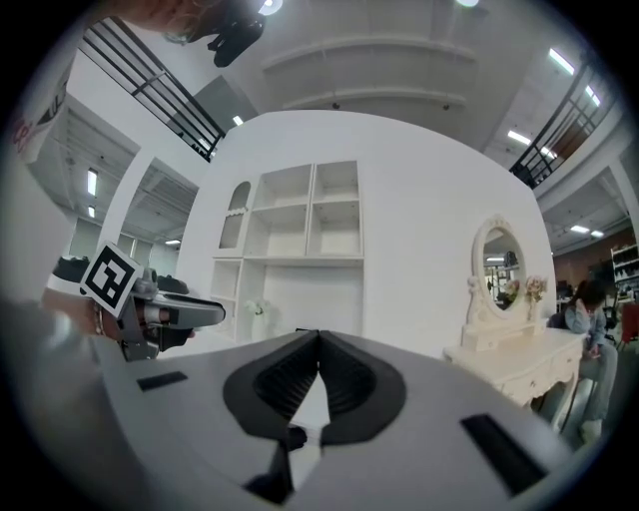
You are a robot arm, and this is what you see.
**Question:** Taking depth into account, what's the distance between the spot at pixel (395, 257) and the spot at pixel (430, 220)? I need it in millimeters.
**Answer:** about 373 mm

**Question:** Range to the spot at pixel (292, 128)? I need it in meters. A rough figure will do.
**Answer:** about 1.43 m

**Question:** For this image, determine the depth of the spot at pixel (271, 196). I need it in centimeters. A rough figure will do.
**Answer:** about 111 cm

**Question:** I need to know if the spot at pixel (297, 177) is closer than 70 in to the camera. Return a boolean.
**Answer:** true

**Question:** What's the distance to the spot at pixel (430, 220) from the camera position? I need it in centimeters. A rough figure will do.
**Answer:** about 86 cm

